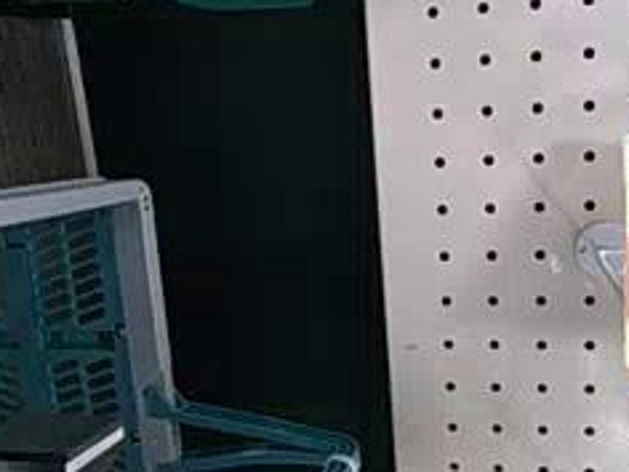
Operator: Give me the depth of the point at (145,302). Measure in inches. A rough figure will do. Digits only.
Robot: 14
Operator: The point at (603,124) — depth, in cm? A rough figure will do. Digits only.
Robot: 33
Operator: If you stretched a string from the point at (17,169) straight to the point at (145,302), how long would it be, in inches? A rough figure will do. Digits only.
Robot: 8
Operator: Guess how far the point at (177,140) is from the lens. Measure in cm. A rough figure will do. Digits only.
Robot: 50
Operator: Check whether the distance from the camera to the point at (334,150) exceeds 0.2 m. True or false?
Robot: true
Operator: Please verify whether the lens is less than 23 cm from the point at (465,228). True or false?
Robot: false
